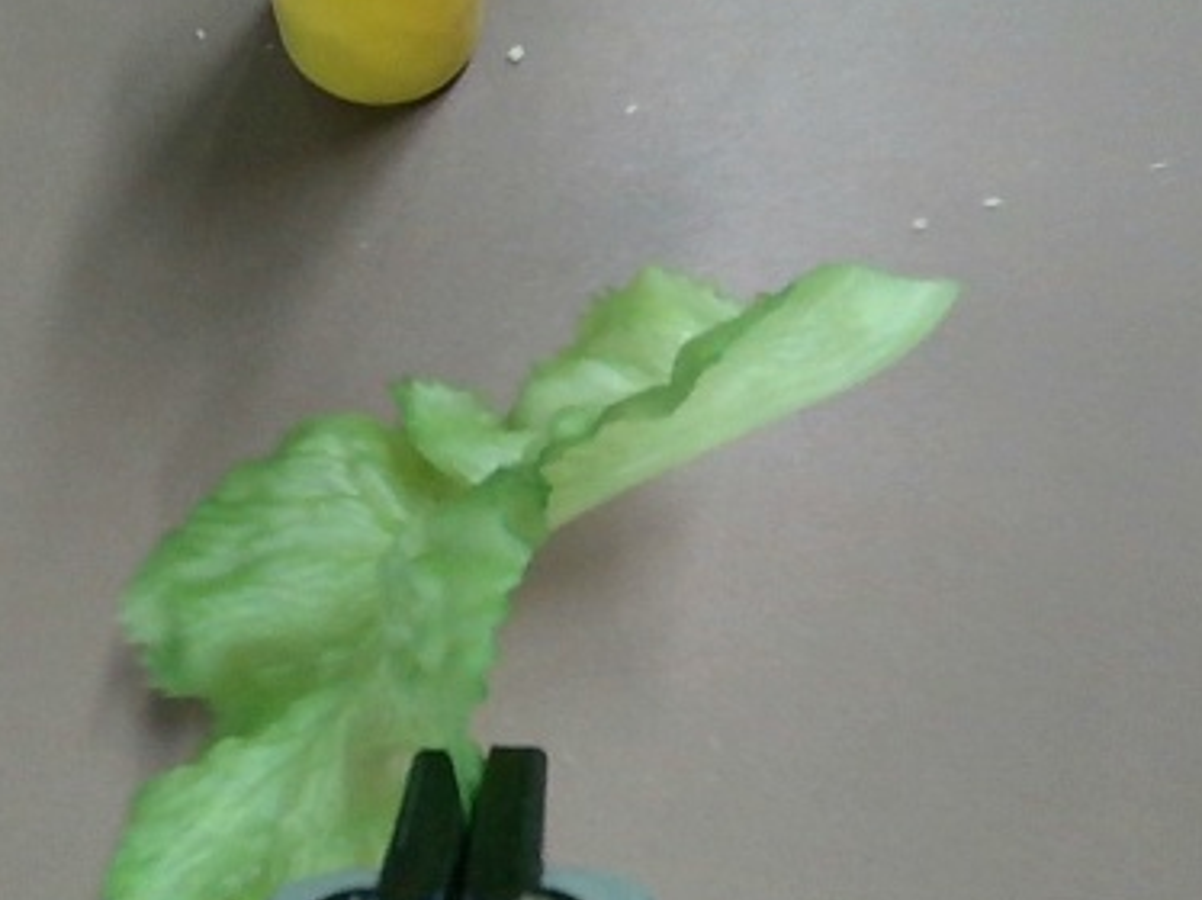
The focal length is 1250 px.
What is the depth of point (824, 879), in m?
0.251
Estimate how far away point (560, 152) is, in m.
0.285
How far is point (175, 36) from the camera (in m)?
0.282
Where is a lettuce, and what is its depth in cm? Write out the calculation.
Pixel: (326, 602)
Opposite edges: (109, 868), (700, 282)
Size in the image = √((700 - 109)² + (868 - 282)²) = 832 px
True size ≈ 12.6 cm
Distance = focal length · true size / size in the image = 1250 · 12.6 / 832 = 18.9 cm
